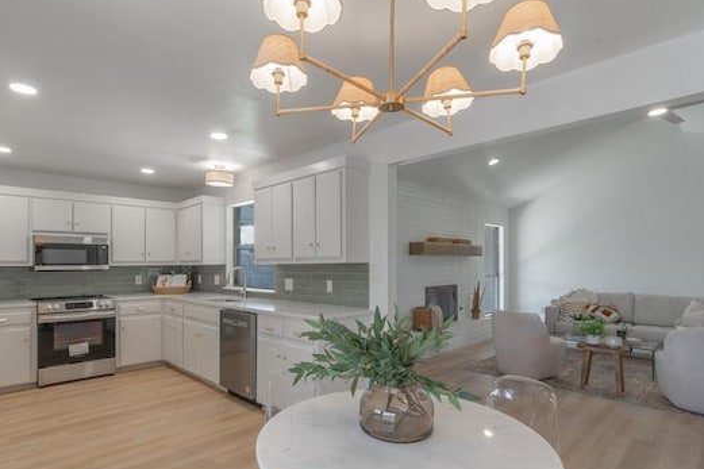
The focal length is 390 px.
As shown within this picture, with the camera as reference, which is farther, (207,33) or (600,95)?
(600,95)

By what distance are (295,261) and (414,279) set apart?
247 centimetres

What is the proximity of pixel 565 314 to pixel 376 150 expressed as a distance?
489 cm

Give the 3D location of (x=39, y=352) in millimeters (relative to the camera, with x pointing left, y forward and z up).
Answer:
(3312, 3810, -1245)

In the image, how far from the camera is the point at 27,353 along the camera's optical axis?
3.77 metres

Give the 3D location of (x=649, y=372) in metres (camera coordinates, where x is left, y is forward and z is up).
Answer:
(-3.66, 5.04, -1.72)

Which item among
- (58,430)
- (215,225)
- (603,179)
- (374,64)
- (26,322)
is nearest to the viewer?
(374,64)

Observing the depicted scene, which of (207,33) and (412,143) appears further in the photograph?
(412,143)

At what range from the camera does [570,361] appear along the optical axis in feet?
18.0

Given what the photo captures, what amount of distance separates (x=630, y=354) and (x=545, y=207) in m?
3.14

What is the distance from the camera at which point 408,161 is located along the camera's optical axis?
3.37 m

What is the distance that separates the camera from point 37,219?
4.18m

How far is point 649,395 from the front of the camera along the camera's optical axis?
4.12 metres

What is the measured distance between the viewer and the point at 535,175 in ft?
22.2

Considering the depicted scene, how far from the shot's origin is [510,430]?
140cm

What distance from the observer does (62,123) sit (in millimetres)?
3014

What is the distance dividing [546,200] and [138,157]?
727cm

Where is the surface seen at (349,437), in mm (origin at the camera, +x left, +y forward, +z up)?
(13, 1292, -689)

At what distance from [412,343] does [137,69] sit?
222 centimetres

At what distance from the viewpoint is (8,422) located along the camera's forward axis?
2.97 metres

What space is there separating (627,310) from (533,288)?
1.78 metres

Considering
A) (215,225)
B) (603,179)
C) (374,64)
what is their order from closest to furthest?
(374,64)
(215,225)
(603,179)

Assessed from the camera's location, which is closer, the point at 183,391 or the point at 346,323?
the point at 346,323
